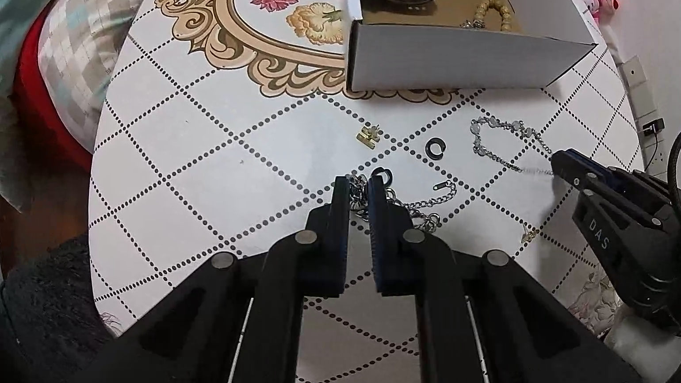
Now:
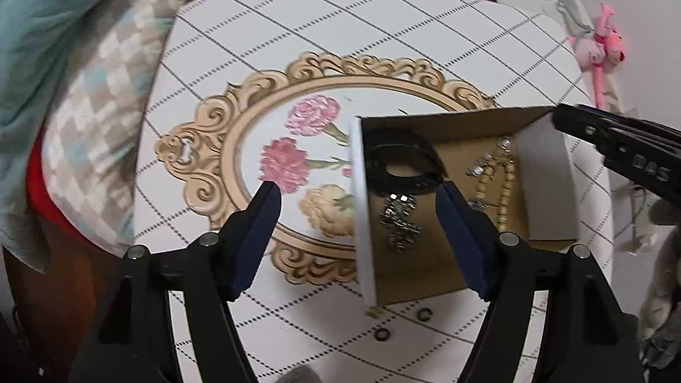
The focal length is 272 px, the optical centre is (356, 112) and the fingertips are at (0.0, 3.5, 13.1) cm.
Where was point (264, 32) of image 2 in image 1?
out of view
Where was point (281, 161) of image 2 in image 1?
out of view
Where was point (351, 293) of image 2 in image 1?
[337, 108]
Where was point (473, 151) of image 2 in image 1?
out of view
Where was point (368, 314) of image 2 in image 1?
[359, 139]
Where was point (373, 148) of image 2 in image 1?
out of view
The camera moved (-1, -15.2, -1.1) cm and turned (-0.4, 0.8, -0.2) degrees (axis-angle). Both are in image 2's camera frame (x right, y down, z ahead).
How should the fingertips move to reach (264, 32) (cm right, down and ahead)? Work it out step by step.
Match in image 1: out of view, so can't triangulate
Depth by eye ≈ 26.9 cm
Right of the camera ≈ -9.8 cm
Down from the camera ≈ -8.5 cm
From the fingertips = (right, down, depth) − fingertips = (-9.8, -8.5, 26.9) − (0.0, 3.5, 13.1) = (-9.8, -12.0, 13.8) cm
Is that point where the fingertips would close? no
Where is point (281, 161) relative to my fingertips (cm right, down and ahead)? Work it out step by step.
Match in image 1: out of view, so can't triangulate
Depth by eye ≈ 22.4 cm
Right of the camera ≈ -6.5 cm
Down from the camera ≈ 4.2 cm
From the fingertips = (right, down, depth) − fingertips = (-6.5, 4.2, 22.4) − (0.0, 3.5, 13.1) = (-6.5, 0.7, 9.3) cm
Is that point where the fingertips would close? no
